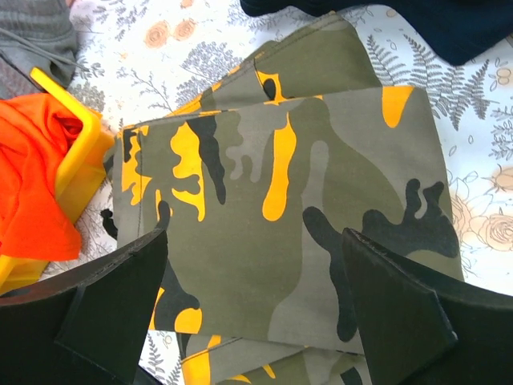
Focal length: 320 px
- Distance from the jaw tips to the folded camouflage garment at pixel [304, 208] along the approach axis (mm)? Reply in plain English.
- 63mm.
- How far to the left or right of where the gripper is pointing is the folded camouflage garment at pixel [304, 208] (mm)? Reply in plain English.
- Maybe 37mm right.
